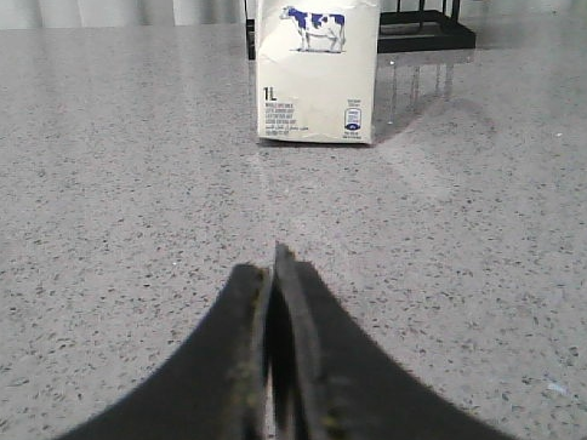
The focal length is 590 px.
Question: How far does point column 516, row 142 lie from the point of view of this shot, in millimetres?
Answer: around 383 millimetres

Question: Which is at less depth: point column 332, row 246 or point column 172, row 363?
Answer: point column 172, row 363

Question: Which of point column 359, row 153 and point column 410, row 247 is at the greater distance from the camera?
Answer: point column 359, row 153

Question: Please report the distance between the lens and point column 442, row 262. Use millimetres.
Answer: around 269 millimetres

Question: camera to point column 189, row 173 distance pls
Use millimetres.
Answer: around 353 millimetres

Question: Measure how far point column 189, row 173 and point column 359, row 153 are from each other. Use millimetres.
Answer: around 107 millimetres

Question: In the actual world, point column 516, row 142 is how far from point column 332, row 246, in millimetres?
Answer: around 171 millimetres

